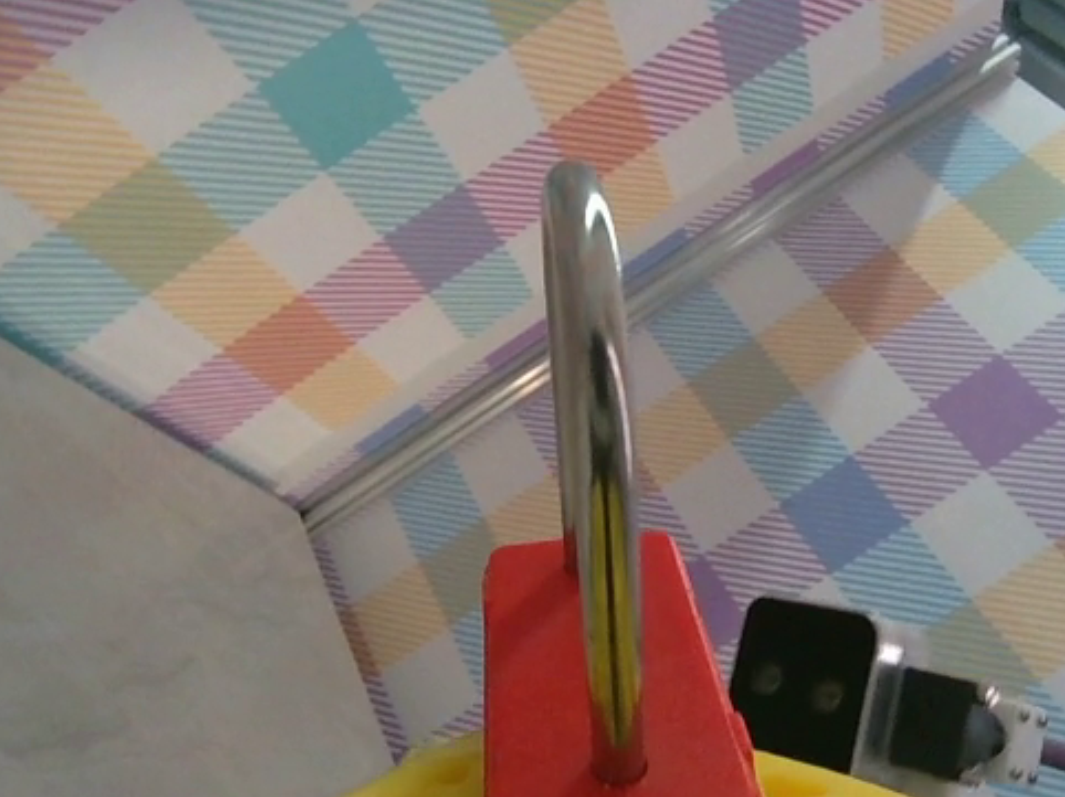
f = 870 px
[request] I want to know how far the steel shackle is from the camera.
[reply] roughly 6.1 cm
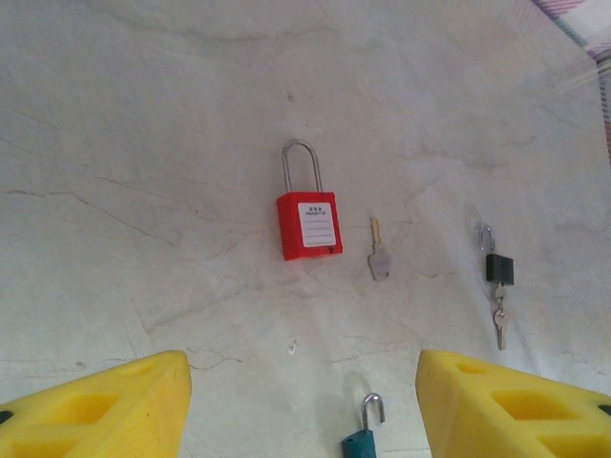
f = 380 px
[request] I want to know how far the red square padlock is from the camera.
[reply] roughly 25.4 cm
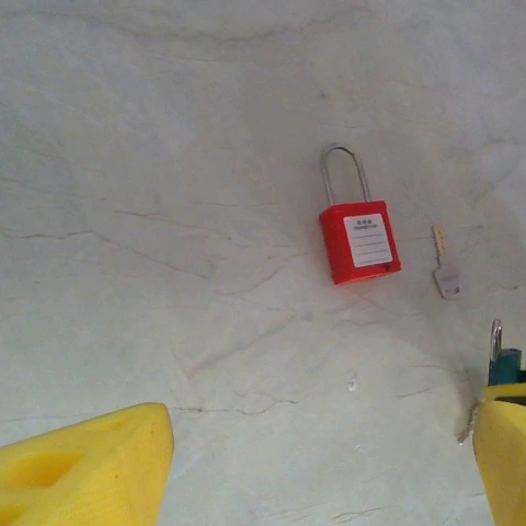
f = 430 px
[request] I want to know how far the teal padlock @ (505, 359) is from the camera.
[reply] roughly 28.2 cm
